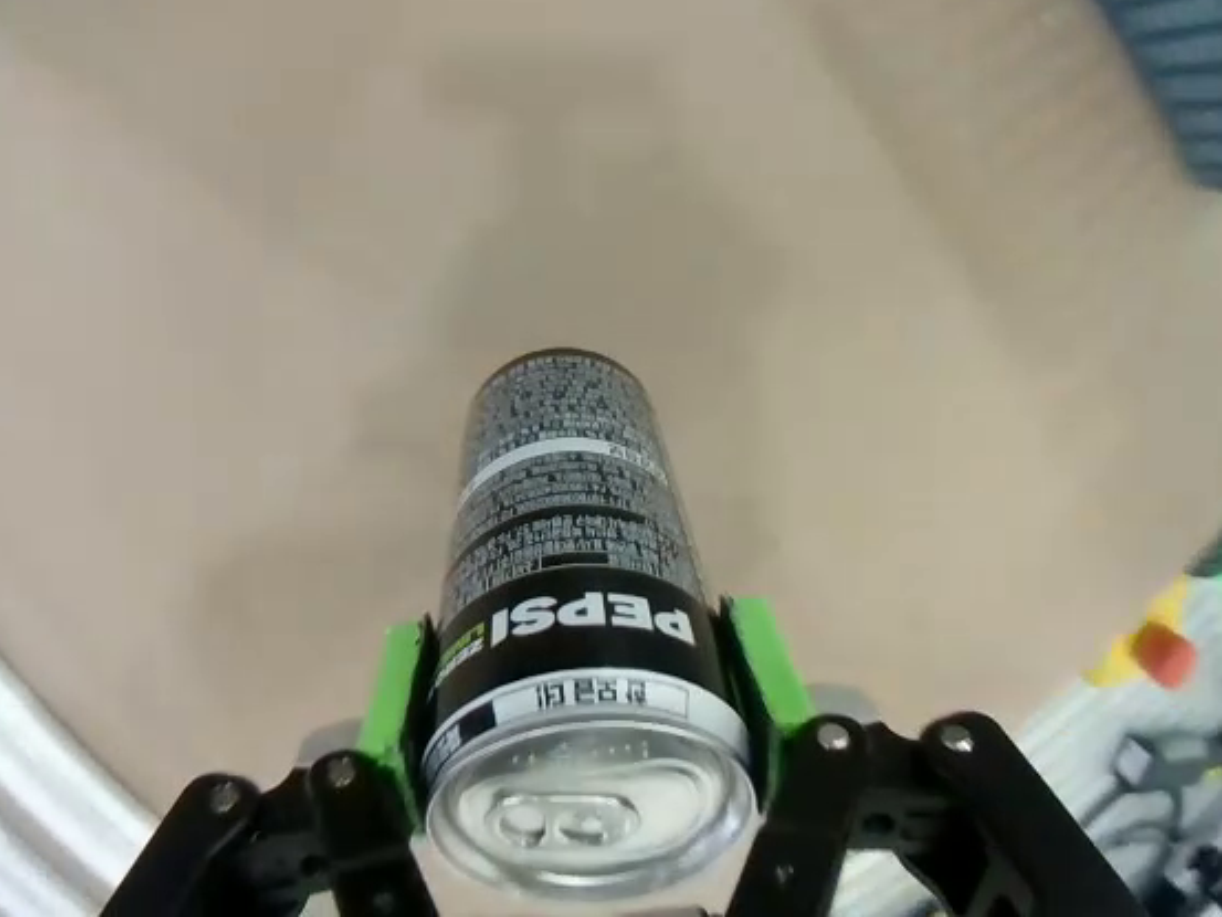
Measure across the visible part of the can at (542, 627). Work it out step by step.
True span: about 4.5 cm
Endpoints: (441, 635), (708, 614)
Apparent span = sqrt((708 - 441)^2 + (635 - 614)^2) = 268 px
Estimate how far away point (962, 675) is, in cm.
33.1
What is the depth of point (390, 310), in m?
0.286
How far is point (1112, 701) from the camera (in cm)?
50.3
